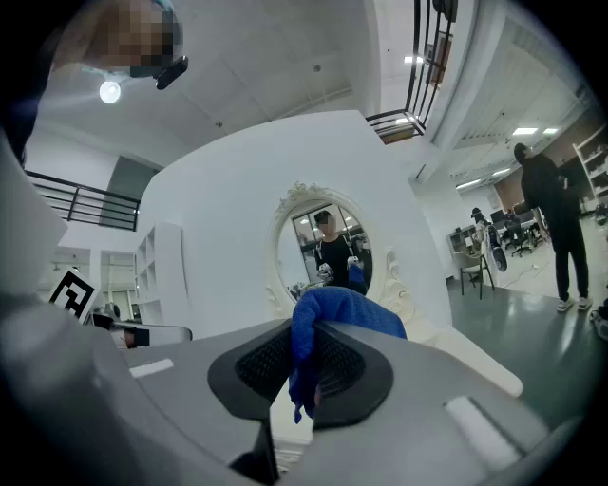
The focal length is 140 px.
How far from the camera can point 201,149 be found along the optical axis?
123.1 cm

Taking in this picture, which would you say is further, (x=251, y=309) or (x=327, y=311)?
(x=251, y=309)

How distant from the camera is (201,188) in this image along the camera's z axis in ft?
3.573

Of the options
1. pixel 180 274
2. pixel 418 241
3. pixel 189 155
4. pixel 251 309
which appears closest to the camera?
pixel 418 241

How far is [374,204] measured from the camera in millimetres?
583

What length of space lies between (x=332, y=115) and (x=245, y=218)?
0.867m

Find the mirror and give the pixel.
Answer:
(329, 251)

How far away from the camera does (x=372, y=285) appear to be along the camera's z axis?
0.543 metres

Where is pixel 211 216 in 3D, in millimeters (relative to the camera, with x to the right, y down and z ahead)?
(-709, -229, 992)

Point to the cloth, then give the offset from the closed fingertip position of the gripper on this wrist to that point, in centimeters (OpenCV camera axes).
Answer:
(332, 312), offset (2.9, -0.4, -0.7)

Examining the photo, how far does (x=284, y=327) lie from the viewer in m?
0.088

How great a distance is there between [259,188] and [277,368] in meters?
0.908

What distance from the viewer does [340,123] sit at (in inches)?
27.26

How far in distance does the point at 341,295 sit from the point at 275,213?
0.666m

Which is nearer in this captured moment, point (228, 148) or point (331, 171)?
point (331, 171)

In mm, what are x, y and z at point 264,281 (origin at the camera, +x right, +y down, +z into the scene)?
(-212, 192, 763)

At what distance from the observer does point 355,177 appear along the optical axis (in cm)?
62.5

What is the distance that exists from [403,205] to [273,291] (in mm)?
720

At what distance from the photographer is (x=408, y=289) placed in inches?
19.27
